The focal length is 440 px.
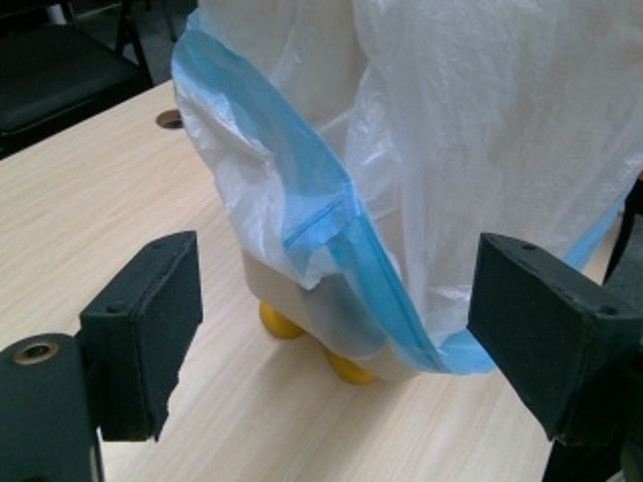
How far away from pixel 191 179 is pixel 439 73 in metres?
0.411

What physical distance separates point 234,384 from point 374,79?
26.8cm

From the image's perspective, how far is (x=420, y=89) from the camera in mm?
111

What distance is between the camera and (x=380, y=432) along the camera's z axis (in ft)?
1.023

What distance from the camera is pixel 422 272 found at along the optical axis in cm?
13.7

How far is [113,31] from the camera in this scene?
2124mm

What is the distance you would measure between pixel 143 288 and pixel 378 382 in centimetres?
29.1

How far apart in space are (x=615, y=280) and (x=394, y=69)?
1424 mm

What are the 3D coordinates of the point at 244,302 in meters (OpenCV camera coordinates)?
(-0.068, 0.053, 0.375)

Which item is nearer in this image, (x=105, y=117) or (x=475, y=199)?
(x=475, y=199)

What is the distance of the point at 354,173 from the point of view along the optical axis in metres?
0.129

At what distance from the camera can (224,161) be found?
0.561 ft

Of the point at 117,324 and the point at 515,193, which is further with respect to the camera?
the point at 515,193

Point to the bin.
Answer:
[316, 302]

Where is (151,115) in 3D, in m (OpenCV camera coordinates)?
(-0.225, -0.166, 0.562)

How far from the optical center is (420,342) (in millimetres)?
122

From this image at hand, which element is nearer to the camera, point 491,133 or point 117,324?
point 117,324

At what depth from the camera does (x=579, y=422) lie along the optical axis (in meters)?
0.074
